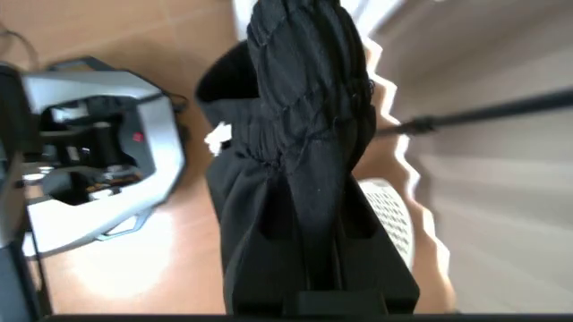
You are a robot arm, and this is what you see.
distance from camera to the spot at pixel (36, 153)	0.441 m
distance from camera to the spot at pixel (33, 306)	0.341 m
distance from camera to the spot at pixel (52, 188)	0.917 m
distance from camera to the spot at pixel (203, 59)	1.163 m
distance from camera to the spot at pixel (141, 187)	0.929 m
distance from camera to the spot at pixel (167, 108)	0.913 m
